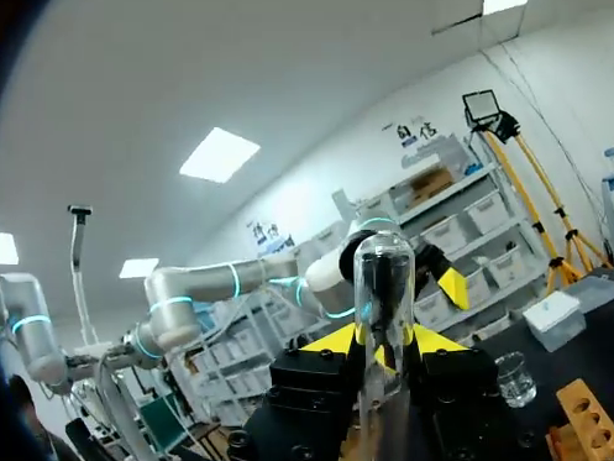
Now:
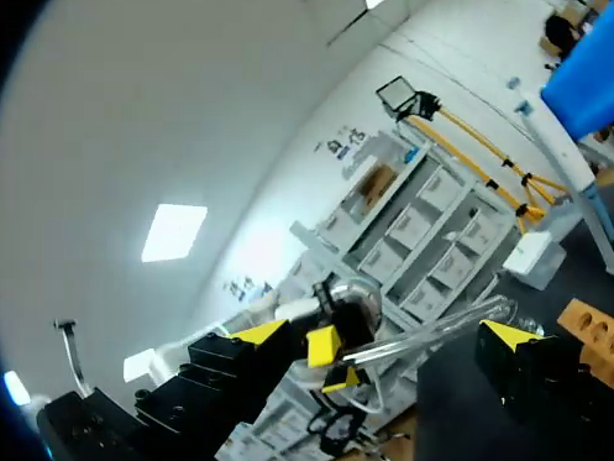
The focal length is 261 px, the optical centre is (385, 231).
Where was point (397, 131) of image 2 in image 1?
[468, 141]
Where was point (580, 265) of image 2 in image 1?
[595, 345]
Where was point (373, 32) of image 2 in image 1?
[479, 38]
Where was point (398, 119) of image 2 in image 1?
[474, 130]
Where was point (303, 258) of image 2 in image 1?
[334, 228]
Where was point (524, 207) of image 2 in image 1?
[560, 260]
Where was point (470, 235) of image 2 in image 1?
[499, 266]
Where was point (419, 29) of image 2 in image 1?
[523, 51]
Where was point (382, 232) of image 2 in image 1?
[418, 232]
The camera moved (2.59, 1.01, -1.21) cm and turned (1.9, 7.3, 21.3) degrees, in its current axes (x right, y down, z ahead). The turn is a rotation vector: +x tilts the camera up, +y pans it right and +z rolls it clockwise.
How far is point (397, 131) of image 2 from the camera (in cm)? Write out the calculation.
Match in image 1: (468, 141)
Lens distortion: too large to triangulate
Estimated depth ≈ 235.4 cm
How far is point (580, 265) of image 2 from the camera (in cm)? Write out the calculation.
Match in image 1: (595, 345)
Lens distortion: too large to triangulate
Estimated depth ≈ 38.6 cm
